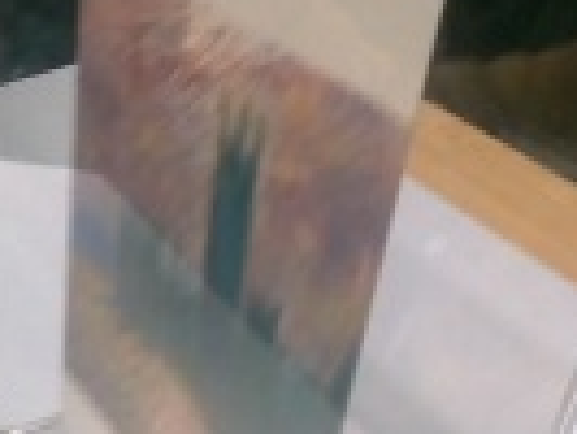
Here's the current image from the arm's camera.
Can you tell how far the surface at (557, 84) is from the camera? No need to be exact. The surface at (557, 84) sits about 15 cm away.
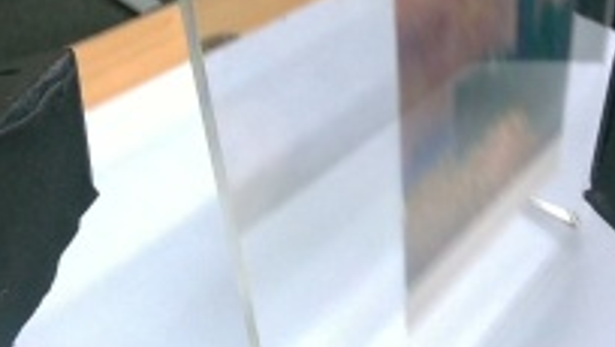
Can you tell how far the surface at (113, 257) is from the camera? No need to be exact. The surface at (113, 257) sits about 36 cm away.
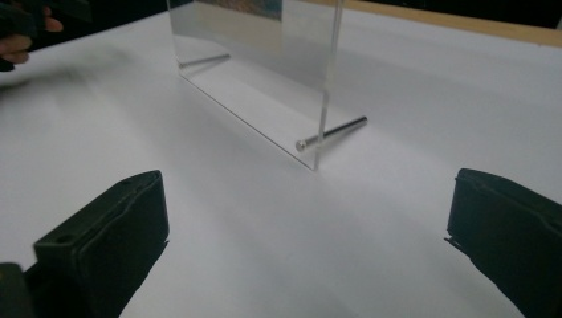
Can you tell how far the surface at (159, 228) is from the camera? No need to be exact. The surface at (159, 228) sits about 8 cm away.
